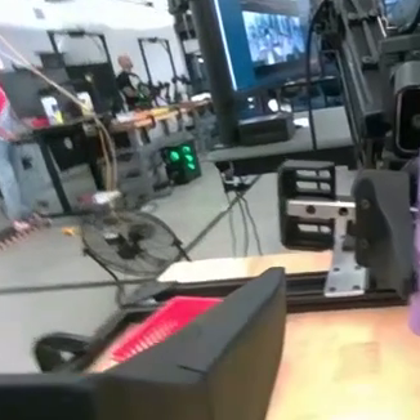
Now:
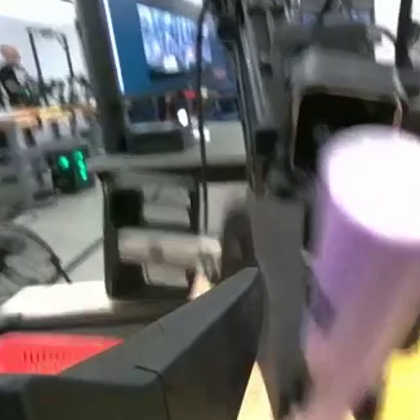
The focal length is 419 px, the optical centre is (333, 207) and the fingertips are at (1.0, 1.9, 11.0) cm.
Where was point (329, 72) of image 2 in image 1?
out of view
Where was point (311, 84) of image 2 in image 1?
[408, 86]
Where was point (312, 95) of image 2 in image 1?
[410, 91]
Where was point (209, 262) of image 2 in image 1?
[345, 214]
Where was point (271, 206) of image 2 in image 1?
[386, 174]
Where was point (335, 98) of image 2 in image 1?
out of view
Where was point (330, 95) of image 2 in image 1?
out of view
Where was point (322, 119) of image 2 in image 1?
[418, 110]
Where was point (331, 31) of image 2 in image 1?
out of view
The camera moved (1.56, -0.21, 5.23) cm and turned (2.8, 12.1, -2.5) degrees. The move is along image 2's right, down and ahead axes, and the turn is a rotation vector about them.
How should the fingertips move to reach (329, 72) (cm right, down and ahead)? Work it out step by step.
Match in image 1: out of view, so can't triangulate
Depth by eye ~ 17.3 cm
Right of the camera = (x - centre x) * depth / focal length = (329 - 333) * 17.3 / 419 = -0.2 cm
Down from the camera = (y - centre y) * depth / focal length = (72 - 207) * 17.3 / 419 = -5.6 cm
From the fingertips = (right, down, depth) - fingertips = (-0.2, -5.6, 17.3) - (1.0, 1.9, 11.0) = (-1.2, -7.5, 6.3) cm
Would the fingertips close on that exact spot? no
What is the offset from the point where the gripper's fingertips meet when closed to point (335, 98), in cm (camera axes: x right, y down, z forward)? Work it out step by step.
Match in image 1: out of view, so can't triangulate
Depth by eye ~ 17.2 cm
Right of the camera = (x - centre x) * depth / focal length = (335 - 333) * 17.2 / 419 = 0.1 cm
Down from the camera = (y - centre y) * depth / focal length = (98 - 207) * 17.2 / 419 = -4.5 cm
From the fingertips = (right, down, depth) - fingertips = (0.1, -4.5, 17.2) - (1.0, 1.9, 11.0) = (-0.9, -6.4, 6.2) cm
Would the fingertips close on that exact spot? no
